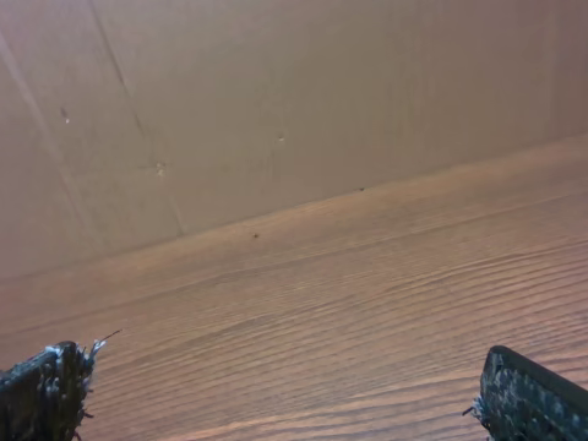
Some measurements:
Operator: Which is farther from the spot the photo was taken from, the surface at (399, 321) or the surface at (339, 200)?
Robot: the surface at (339, 200)
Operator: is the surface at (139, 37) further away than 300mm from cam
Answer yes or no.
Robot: yes
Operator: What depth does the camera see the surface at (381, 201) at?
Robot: approximately 575mm
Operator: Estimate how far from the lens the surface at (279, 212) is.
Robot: approximately 635mm
